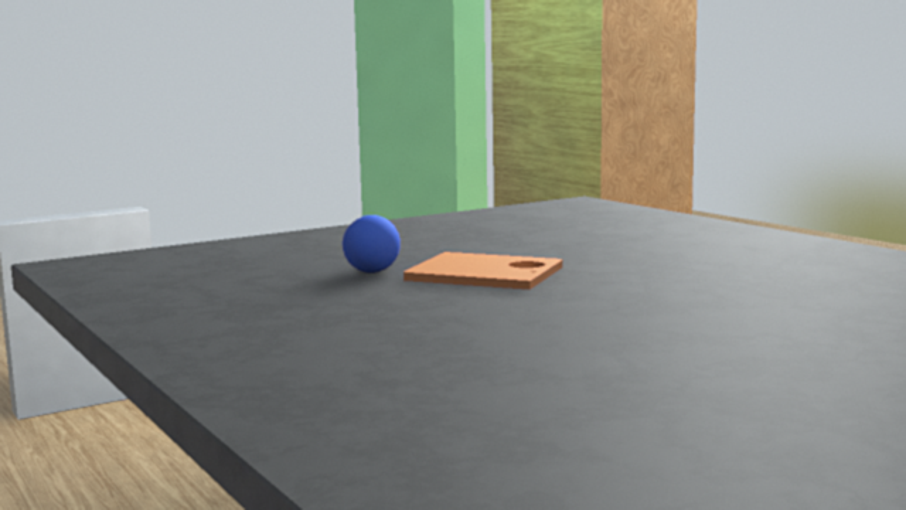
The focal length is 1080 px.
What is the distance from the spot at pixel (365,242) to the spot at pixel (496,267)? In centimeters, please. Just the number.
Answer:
12.7
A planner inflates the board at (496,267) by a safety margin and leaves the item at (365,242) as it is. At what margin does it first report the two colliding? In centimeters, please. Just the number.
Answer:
2.1
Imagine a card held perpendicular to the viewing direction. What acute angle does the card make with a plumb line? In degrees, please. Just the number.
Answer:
11
